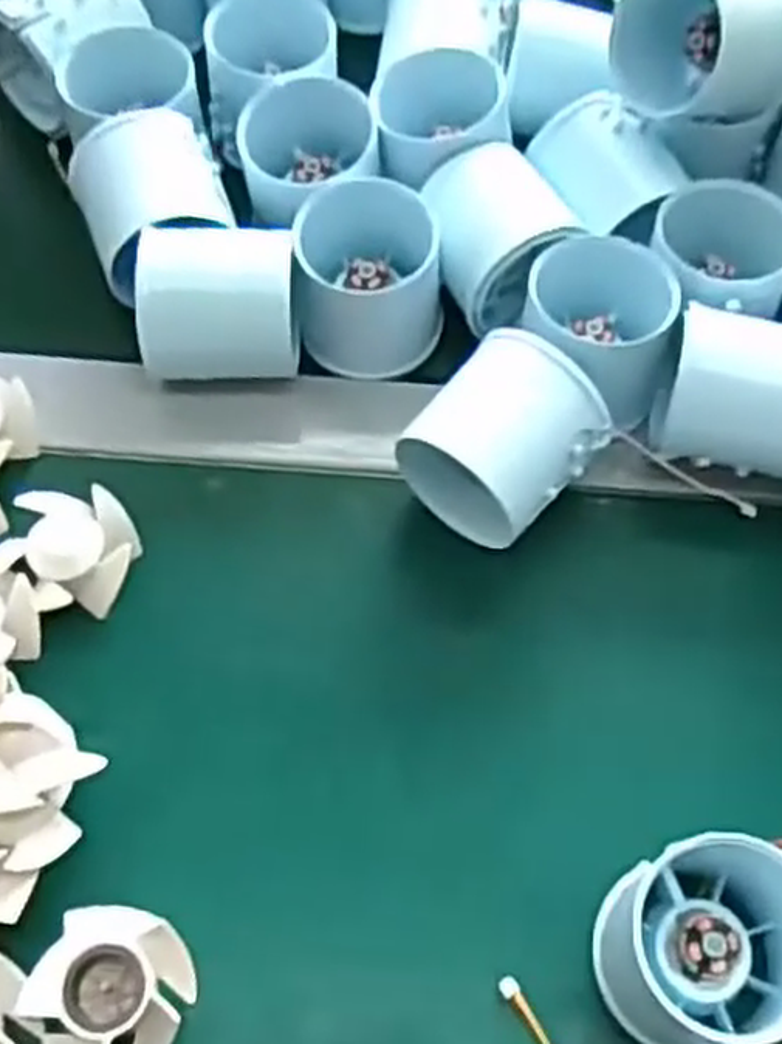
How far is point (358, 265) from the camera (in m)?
0.39
